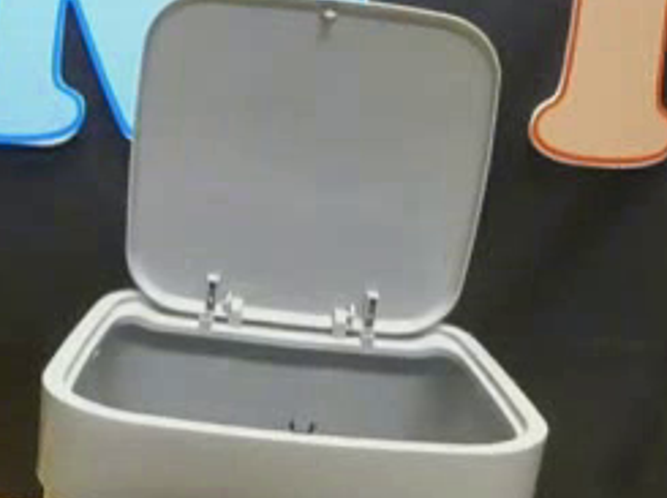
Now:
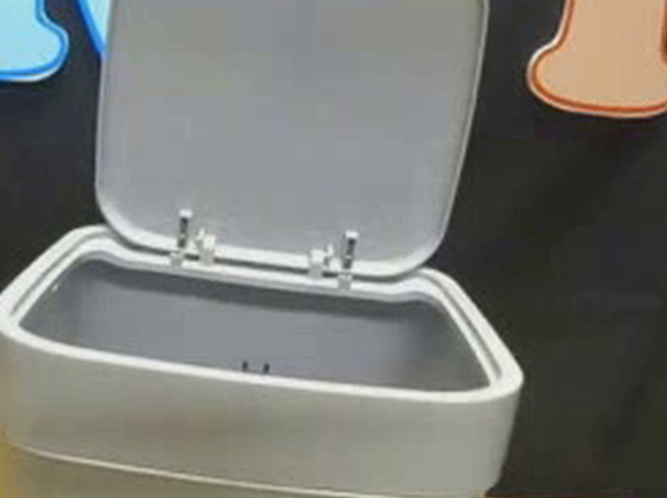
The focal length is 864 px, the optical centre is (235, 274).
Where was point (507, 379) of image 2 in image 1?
[533, 431]
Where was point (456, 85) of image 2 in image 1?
[471, 150]
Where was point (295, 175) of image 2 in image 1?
[316, 238]
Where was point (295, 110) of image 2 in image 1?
[316, 176]
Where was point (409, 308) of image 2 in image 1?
[430, 364]
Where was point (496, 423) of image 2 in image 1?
[524, 472]
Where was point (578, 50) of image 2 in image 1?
[578, 104]
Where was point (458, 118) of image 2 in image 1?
[474, 181]
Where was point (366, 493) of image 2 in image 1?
out of view
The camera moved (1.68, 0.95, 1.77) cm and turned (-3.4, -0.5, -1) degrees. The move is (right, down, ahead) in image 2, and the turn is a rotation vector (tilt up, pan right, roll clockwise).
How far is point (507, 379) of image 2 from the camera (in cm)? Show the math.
In image 1: (533, 431)
Lens distortion: too large to triangulate
Depth ≈ 29.0 cm
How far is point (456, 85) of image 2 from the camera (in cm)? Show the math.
In image 1: (471, 150)
Lens distortion: too large to triangulate
Depth ≈ 40.6 cm
